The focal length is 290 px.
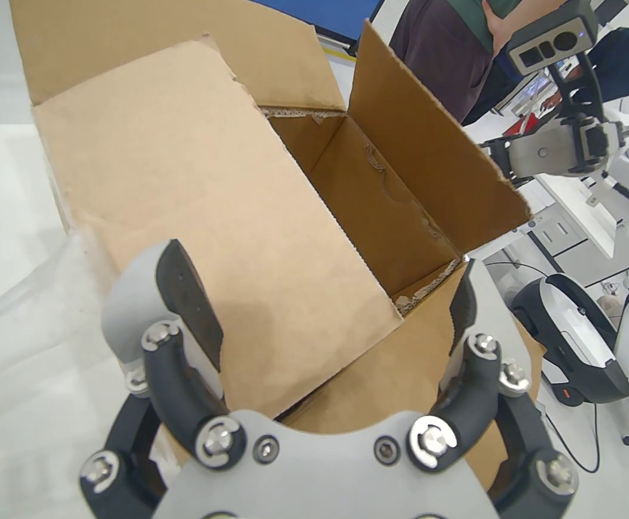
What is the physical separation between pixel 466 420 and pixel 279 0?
2802 mm

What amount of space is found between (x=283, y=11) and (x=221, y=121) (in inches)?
104.98

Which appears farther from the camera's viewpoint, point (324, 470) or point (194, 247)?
point (194, 247)

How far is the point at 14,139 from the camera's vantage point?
307 millimetres

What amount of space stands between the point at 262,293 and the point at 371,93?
258 mm

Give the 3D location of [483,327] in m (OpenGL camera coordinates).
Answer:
(0.054, -0.022, -0.089)

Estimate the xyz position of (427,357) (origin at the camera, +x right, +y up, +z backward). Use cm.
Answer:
(8.4, -7.3, -21.1)

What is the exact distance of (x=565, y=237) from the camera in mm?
2303

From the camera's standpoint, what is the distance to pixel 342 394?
168 millimetres

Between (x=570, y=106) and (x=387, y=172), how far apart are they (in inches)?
7.45

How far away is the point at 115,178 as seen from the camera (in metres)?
0.165

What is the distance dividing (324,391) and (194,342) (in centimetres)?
9.9

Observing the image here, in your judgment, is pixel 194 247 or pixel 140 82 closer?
pixel 194 247

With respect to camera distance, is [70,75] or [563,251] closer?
[70,75]

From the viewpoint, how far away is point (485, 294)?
0.330ft

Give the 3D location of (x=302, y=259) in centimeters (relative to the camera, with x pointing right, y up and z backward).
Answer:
(-0.7, 0.0, -17.1)

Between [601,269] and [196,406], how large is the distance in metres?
3.154

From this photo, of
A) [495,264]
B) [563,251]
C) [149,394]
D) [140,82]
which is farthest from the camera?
[563,251]

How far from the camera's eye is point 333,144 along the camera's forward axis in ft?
1.254

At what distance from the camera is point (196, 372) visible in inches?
3.28

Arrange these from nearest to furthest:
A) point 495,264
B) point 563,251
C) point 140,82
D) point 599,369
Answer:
point 140,82
point 599,369
point 495,264
point 563,251

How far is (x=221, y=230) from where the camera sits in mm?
166

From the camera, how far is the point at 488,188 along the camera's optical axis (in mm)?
247
